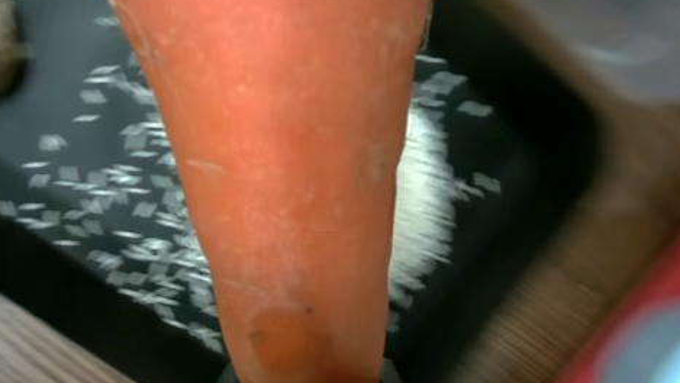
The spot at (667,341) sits 212 millimetres from the camera.
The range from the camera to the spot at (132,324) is 187 millimetres.
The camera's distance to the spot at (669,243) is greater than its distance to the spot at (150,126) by 48 millimetres.
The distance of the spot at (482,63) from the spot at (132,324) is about 182 millimetres.
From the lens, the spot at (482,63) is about 205 millimetres away.
